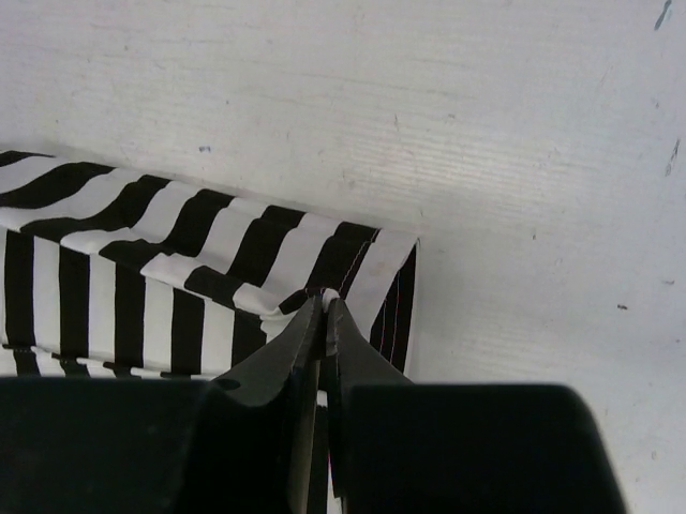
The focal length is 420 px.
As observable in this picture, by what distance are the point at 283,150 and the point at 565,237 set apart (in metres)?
0.144

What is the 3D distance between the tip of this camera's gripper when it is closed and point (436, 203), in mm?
89

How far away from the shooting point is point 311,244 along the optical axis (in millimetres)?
207

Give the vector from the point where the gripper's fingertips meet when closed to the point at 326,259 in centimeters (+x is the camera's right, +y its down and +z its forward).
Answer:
(-0.2, -1.8, 5.1)

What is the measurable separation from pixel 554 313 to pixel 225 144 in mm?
188

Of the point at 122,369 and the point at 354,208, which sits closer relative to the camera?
the point at 354,208

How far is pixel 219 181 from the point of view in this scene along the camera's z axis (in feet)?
0.747

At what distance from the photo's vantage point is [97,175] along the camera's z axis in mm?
236

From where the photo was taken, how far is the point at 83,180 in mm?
234

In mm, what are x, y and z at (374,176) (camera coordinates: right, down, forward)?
(16, -44, 210)

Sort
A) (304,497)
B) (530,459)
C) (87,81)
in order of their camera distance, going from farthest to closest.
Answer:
(87,81), (304,497), (530,459)

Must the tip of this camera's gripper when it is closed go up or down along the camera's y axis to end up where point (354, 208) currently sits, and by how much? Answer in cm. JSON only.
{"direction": "up", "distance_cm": 4.5}

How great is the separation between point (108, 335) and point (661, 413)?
11.87 inches

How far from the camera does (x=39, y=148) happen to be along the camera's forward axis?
0.818ft

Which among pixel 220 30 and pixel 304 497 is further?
pixel 220 30

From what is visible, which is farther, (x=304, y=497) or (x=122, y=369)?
(x=122, y=369)

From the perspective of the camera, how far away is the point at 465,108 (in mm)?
196

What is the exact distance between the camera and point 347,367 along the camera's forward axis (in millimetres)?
85

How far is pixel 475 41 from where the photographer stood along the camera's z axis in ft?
0.629

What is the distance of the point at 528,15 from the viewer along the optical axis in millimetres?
186

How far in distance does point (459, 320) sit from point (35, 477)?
0.198 metres

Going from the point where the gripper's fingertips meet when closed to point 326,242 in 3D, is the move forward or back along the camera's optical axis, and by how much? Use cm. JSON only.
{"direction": "forward", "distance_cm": 5.6}

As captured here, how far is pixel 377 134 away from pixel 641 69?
4.61 inches

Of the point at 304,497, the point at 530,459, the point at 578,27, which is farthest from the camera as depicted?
the point at 578,27

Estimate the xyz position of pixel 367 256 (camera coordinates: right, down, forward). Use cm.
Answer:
(1.1, -0.3, 19.4)

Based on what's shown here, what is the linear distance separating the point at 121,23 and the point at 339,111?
5.26 inches

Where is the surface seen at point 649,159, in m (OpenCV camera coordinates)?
(0.135, -0.046, 0.183)
